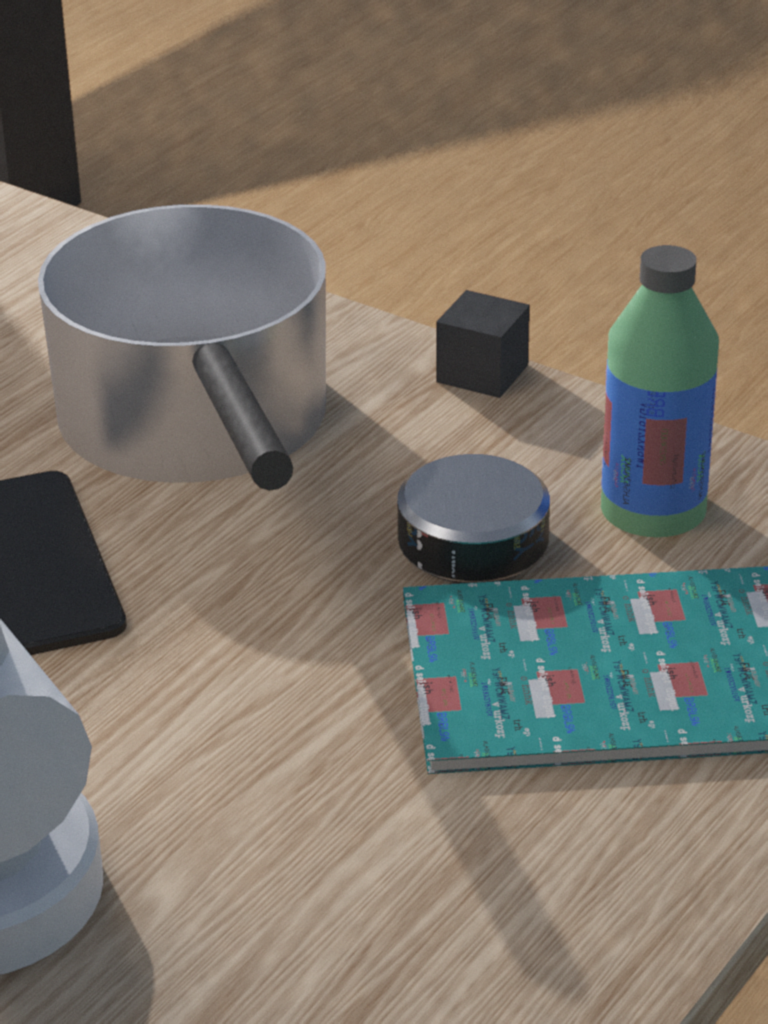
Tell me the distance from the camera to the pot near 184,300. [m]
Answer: 1.52 m
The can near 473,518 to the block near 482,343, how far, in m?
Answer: 0.18 m
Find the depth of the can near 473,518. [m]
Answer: 1.31 m
